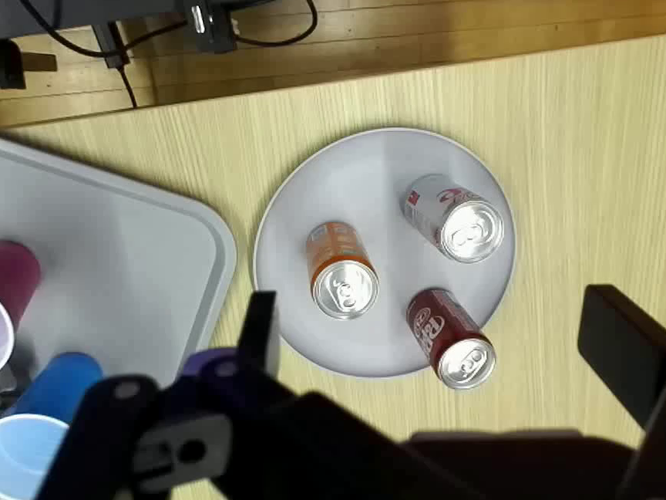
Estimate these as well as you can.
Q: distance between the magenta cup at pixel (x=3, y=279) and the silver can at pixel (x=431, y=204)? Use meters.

0.353

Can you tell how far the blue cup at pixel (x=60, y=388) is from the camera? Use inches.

19.5

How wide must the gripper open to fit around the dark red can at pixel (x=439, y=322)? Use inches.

2.1

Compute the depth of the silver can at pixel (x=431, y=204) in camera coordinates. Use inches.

19.2

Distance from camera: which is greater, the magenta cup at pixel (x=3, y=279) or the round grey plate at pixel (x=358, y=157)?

round grey plate

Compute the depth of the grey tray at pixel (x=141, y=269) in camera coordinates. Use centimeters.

54.0

